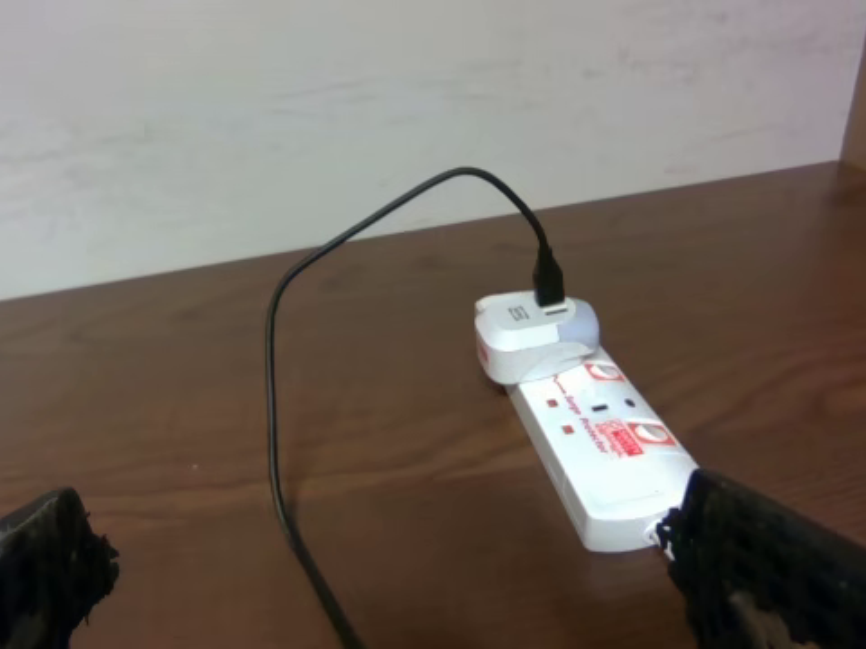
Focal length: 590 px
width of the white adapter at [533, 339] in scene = 3 inches
